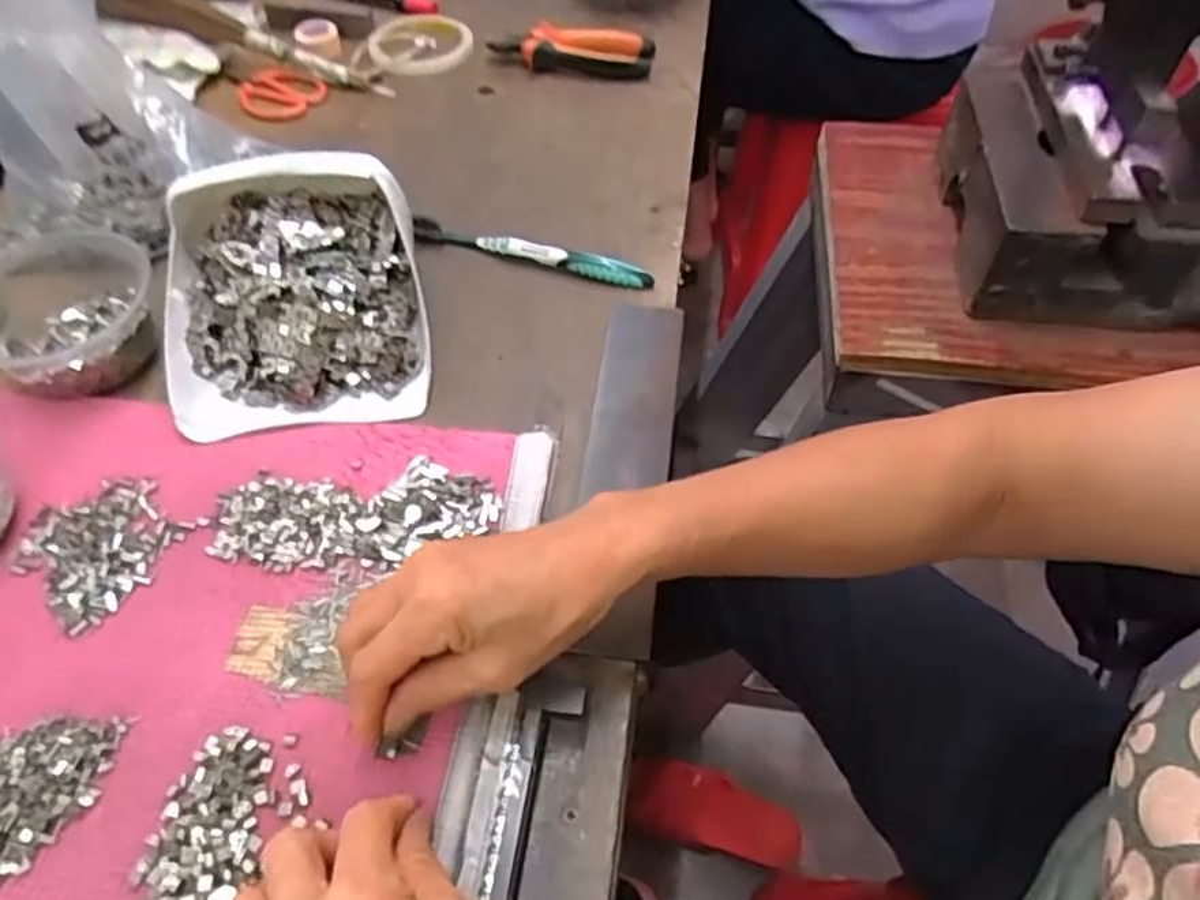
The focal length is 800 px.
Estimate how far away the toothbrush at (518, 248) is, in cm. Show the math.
Edges: (412, 225), (654, 281)
Physical size parallel to the image plane ≈ 17.7 cm
Size in the image = √((654 - 412)² + (281 - 225)²) = 248 px
Distance from the camera = focal length · physical size / size in the image = 800 · 17.7 / 248 = 57.1 cm
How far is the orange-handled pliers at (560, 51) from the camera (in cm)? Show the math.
Edges: (486, 43), (654, 57)
Physical size parallel to the image plane ≈ 15.7 cm
Size in the image = √((654 - 486)² + (57 - 43)²) = 169 px
Distance from the camera = focal length · physical size / size in the image = 800 · 15.7 / 169 = 74.3 cm
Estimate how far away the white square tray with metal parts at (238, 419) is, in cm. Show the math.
Edges: (296, 151), (296, 425)
Physical size parallel to the image plane ≈ 17.4 cm
Size in the image = 425 - 151 = 274 px
Distance from the camera = focal length · physical size / size in the image = 800 · 17.4 / 274 = 50.8 cm
